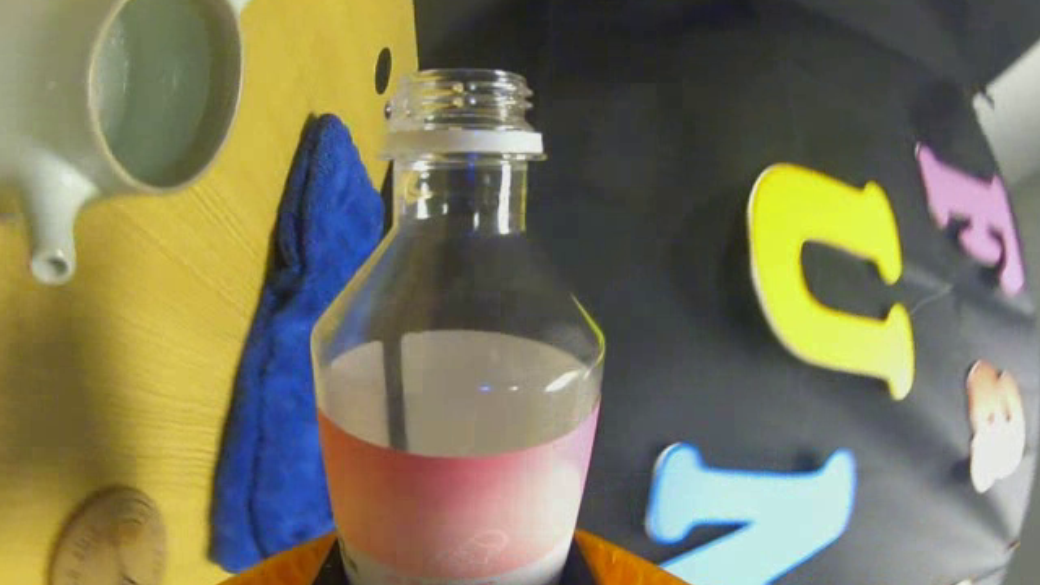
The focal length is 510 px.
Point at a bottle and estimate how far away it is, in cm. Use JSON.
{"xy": [459, 346], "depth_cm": 8.8}
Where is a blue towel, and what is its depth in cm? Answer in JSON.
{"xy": [272, 509], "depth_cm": 31.2}
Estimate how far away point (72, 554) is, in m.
0.151
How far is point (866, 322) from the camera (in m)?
0.516
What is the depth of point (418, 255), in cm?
9.6
